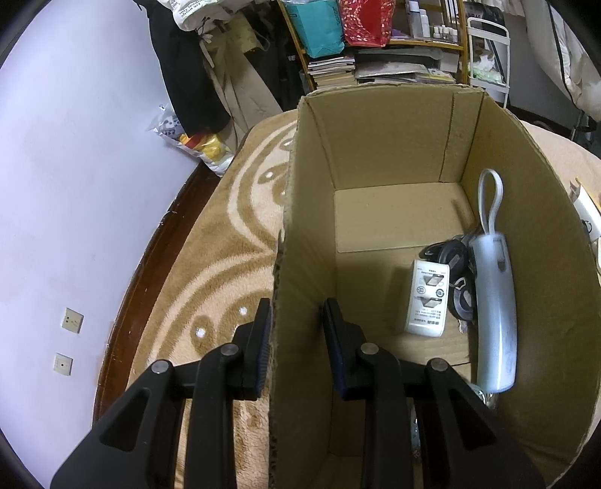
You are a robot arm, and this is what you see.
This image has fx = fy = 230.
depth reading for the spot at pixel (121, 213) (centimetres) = 75.3
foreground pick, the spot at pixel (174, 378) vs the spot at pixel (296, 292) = spot at pixel (174, 378)
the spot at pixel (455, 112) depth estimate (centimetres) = 12.3
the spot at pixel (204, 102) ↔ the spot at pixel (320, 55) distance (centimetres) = 48.1
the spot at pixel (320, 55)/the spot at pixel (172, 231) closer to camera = spot at pixel (320, 55)
